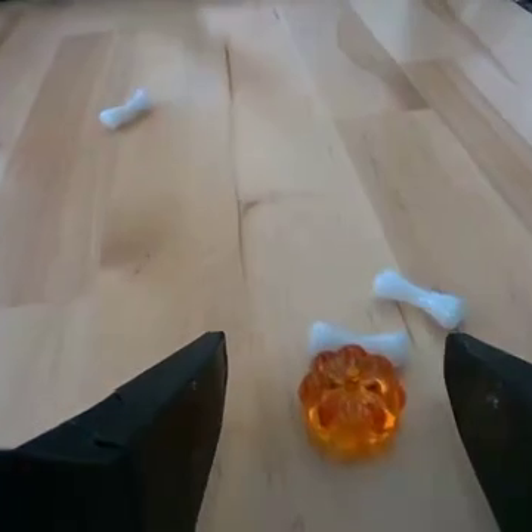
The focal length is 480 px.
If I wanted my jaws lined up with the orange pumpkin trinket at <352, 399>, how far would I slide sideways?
Right 0.3 cm.
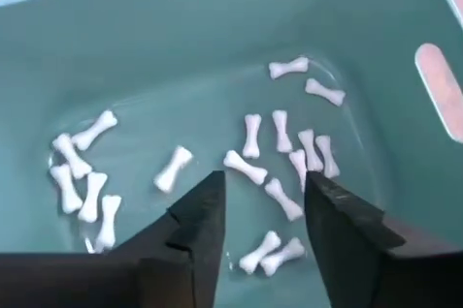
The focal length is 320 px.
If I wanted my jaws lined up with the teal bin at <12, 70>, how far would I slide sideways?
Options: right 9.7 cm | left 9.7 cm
left 9.7 cm
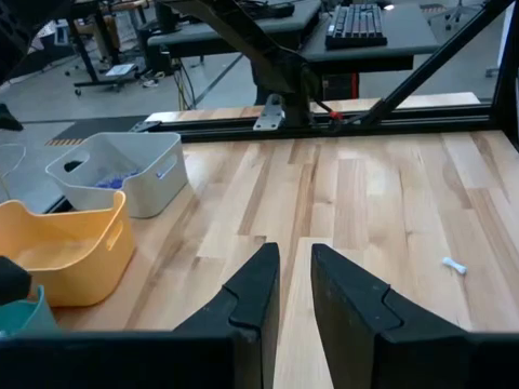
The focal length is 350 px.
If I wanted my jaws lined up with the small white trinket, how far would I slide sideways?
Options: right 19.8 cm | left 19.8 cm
right 19.8 cm
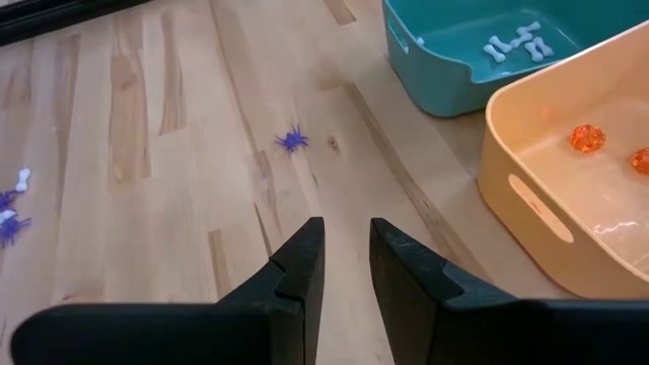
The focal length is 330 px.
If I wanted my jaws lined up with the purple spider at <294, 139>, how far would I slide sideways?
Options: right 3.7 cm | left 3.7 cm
left 3.7 cm
